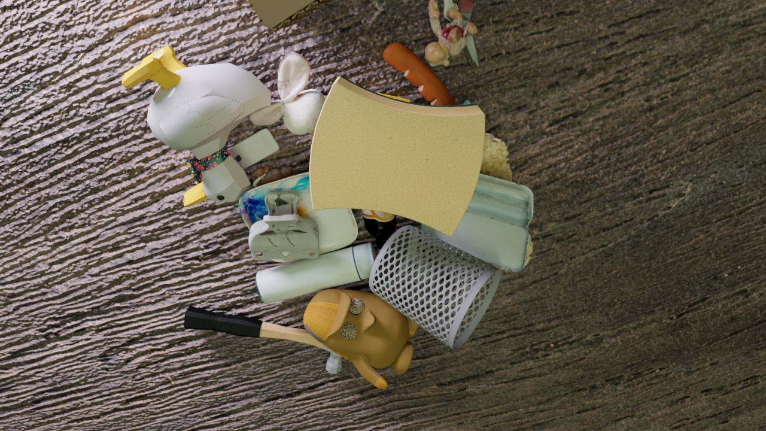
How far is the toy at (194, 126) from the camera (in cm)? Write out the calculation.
Edges: (160, 48), (238, 199)
Real size parallel to the image plane ≈ 27.7 cm
Size in the image = √((238 − 160)² + (199 − 48)²) = 170 px
Focal length ≈ 550 px
Depth = focal length × real size / size in the image = 550 × 27.7 / 170 = 89.6 cm
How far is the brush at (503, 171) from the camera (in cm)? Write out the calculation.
Edges: (490, 133), (525, 266)
Real size parallel to the image plane ≈ 25.0 cm
Size in the image = √((525 − 490)² + (266 − 133)²) = 138 px
Depth = focal length × real size / size in the image = 550 × 25.0 / 138 = 99.6 cm
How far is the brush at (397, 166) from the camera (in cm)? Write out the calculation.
Edges: (312, 138), (480, 174)
Real size parallel to the image plane ≈ 26.0 cm
Size in the image = √((480 − 312)² + (174 − 138)²) = 172 px
Depth = focal length × real size / size in the image = 550 × 26.0 / 172 = 83.1 cm
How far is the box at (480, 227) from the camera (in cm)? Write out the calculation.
Edges: (423, 225), (517, 271)
Real size parallel to the image plane ≈ 18.2 cm
Size in the image = √((517 − 423)² + (271 − 225)²) = 105 px
Depth = focal length × real size / size in the image = 550 × 18.2 / 105 = 95.3 cm
